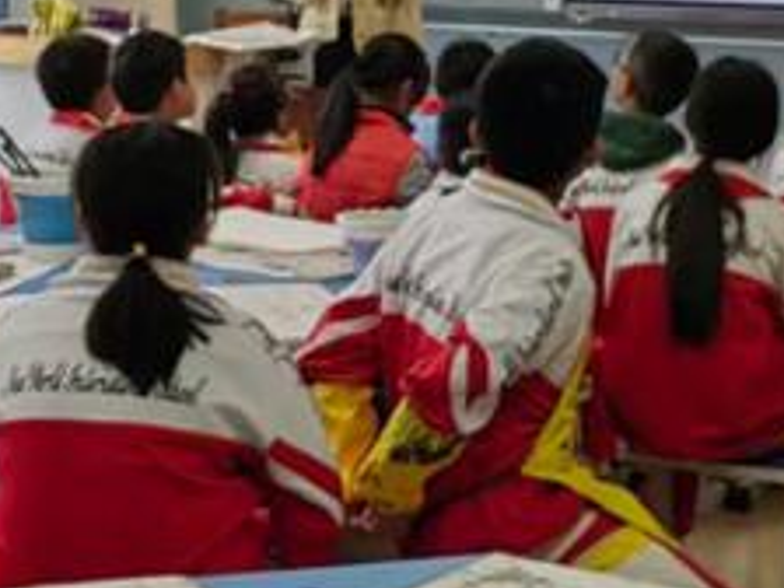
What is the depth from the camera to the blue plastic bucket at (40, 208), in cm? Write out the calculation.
Edges: (51, 167), (51, 250)
Real span across the view ≈ 14.9 cm
Span in pixels = 250 - 167 = 83 px
Focal length ≈ 2180 px
Distance from the camera = focal length × real span / span in pixels = 2180 × 14.9 / 83 = 391.3 cm
